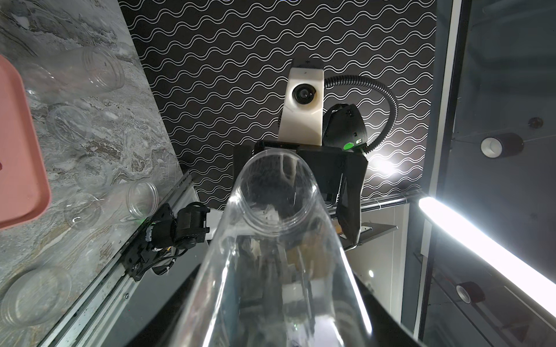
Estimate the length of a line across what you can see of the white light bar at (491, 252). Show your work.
Physical span ≈ 5.5 cm
Endpoints: (485, 261), (498, 244)
Apparent span = √((498 - 485)² + (261 - 244)²) = 21 px
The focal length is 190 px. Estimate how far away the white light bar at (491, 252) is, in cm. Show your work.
Distance from the camera = focal length × physical span / apparent span = 190 × 5.5 / 21 = 49.8 cm
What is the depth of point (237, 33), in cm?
61.0
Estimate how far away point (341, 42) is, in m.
0.62
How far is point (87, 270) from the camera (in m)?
0.34
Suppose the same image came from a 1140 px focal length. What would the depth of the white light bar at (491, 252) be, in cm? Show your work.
Distance from the camera = focal length × physical span / apparent span = 1140 × 5.5 / 21 = 298.6 cm
